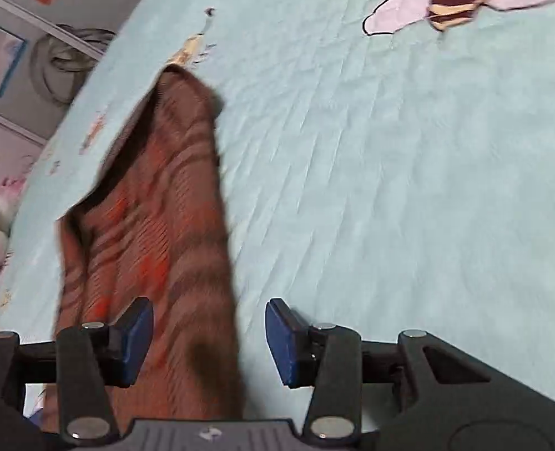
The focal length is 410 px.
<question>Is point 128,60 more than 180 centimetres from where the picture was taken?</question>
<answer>No</answer>
